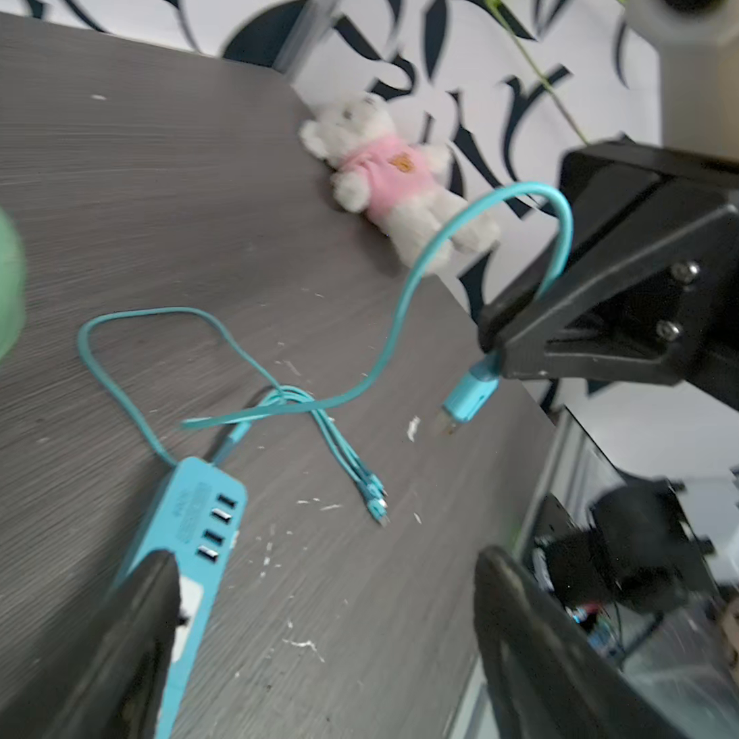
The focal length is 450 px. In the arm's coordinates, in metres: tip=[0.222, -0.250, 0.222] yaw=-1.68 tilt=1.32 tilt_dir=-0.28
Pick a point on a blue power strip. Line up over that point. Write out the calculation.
Blue power strip: pixel (195, 517)
Where the gripper would land: (76, 710)
Error right in the picture ~ 0.030 m
Error up in the picture ~ 0.083 m
Picture right, in the arm's axes = (cos(yaw), sin(yaw)) = (cos(-1.68), sin(-1.68)) = (-0.109, -0.994)
Picture up, in the arm's axes = (-sin(yaw), cos(yaw)) = (0.994, -0.109)
Move = error right * picture right + error up * picture up = 0.030 * (-0.109, -0.994) + 0.083 * (0.994, -0.109) = (0.079, -0.039) m
Goal = tip + move = (0.222, -0.250) + (0.079, -0.039) = (0.301, -0.289) m
Distance to move = sqrt(0.079**2 + (-0.039)**2) = 0.088 m
Lined up before the move (within 0.02 m)? 0.088 >= 0.02, so no
